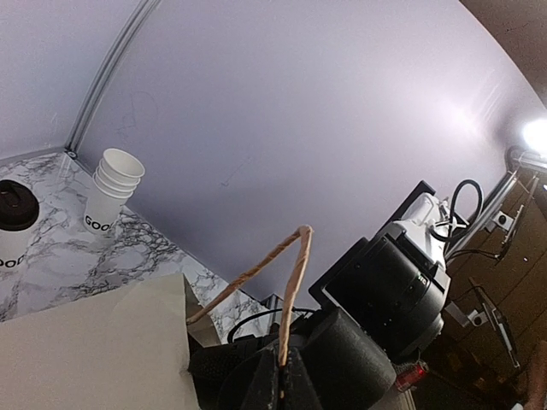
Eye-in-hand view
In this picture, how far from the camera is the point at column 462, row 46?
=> 0.539m
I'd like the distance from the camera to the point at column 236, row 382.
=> 0.103m
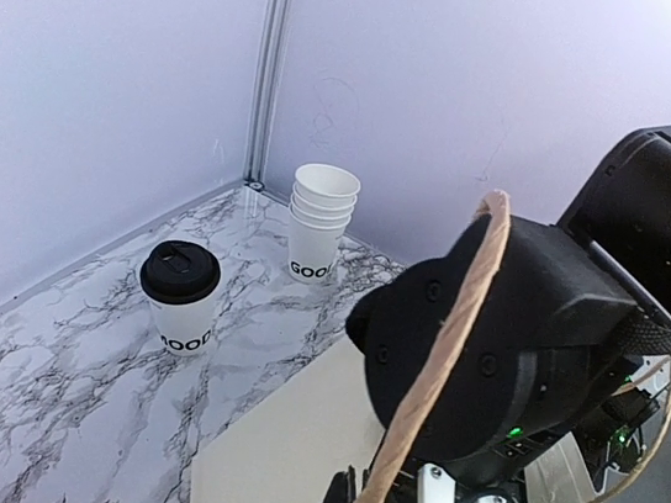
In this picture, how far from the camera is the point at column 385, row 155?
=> 0.725m
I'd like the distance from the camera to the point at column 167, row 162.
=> 0.669m
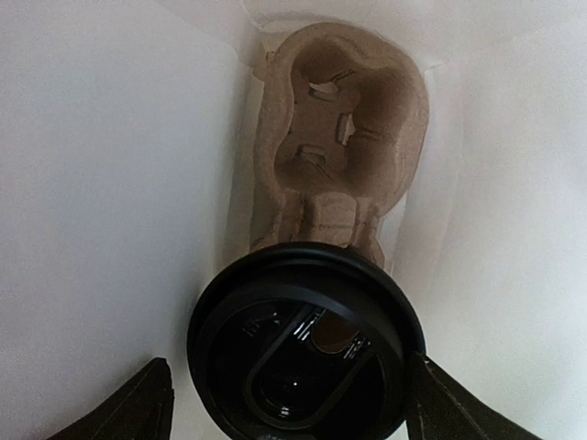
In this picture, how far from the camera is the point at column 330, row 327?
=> 0.099m
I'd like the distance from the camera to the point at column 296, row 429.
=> 0.101m
